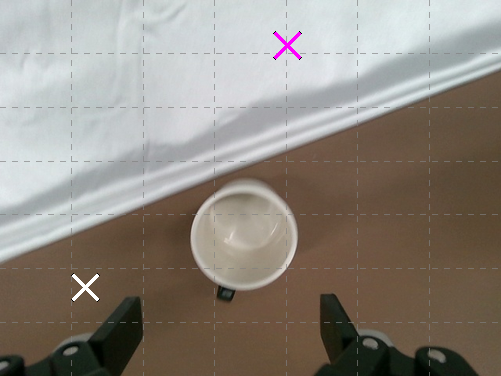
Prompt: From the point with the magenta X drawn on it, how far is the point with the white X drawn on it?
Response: approximately 365 millimetres

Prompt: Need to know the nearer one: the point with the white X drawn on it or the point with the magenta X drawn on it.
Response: the point with the magenta X drawn on it

